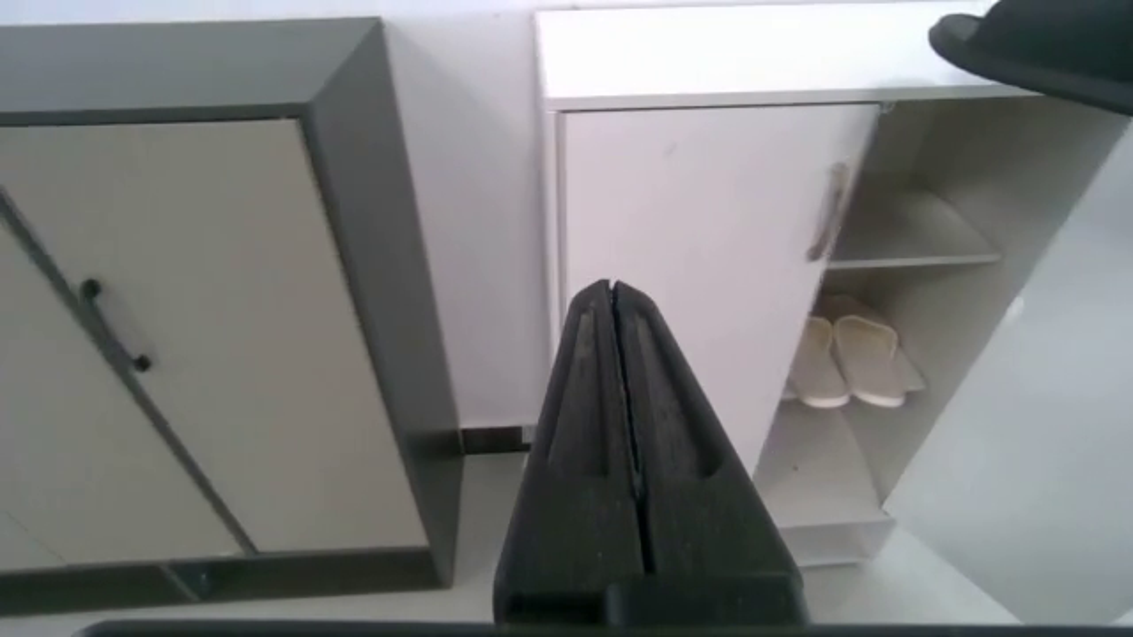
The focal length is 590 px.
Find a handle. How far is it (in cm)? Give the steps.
Position in the image: (836, 206)
Edge pixels: (818, 258), (846, 165)
Span in pixels = sqrt((846 - 818)^2 + (258 - 165)^2) = 97 px
Physical span ≈ 7.9 cm
Depth = focal length * physical span / span in pixels = 590 * 7.9 / 97 = 48.1 cm
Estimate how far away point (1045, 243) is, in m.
0.522
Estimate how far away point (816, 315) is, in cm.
75.7
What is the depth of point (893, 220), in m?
0.628
